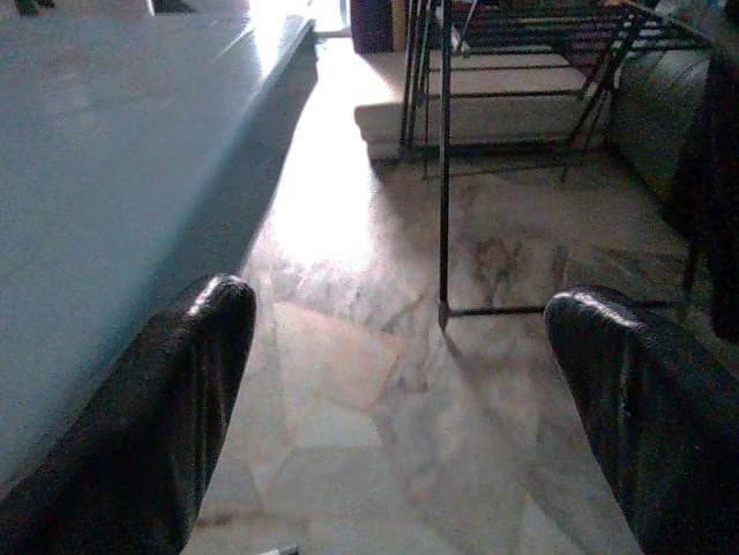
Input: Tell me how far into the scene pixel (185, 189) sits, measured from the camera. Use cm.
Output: The depth of pixel (185, 189) is 16.7 cm.
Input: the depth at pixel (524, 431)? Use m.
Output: From the lens, pixel (524, 431) is about 0.863 m away.
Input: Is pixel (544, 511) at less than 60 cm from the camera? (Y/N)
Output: N
